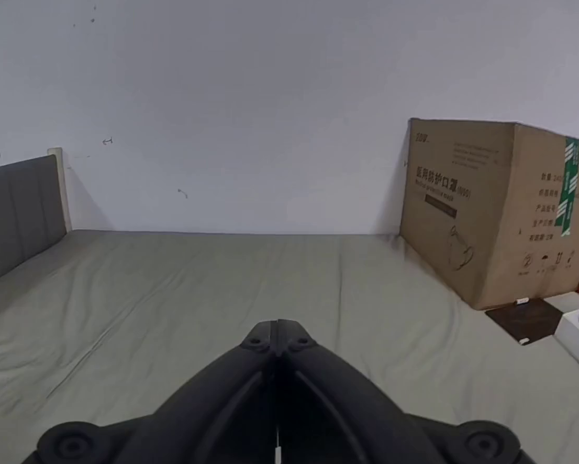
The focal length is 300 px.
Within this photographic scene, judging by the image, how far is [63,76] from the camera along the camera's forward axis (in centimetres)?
91.4

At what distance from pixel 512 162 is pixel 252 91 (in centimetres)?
88.8

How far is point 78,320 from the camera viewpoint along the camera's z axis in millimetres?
577

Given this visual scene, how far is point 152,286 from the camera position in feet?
2.527

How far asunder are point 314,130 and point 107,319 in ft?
3.053

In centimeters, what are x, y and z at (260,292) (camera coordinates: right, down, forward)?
(-7.6, 16.3, 78.3)

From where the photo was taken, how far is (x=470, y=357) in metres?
0.530

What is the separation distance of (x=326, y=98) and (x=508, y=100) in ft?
2.909

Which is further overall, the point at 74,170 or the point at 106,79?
the point at 74,170

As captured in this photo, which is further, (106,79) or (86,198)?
(86,198)

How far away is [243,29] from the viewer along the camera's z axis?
0.929 meters

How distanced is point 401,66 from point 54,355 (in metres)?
1.419

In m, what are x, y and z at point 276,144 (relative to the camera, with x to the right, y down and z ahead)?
(-0.050, -0.332, 1.095)

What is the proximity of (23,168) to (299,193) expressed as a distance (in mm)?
1088

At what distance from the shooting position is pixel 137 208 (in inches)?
45.01

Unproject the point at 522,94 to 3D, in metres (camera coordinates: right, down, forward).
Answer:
(1.130, -0.617, 1.031)

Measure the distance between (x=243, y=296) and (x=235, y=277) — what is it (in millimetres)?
111

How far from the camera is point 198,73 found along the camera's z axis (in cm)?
97.8

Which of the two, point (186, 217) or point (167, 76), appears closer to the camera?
point (167, 76)

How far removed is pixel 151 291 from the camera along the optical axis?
0.739 metres

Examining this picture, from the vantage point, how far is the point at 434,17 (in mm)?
924
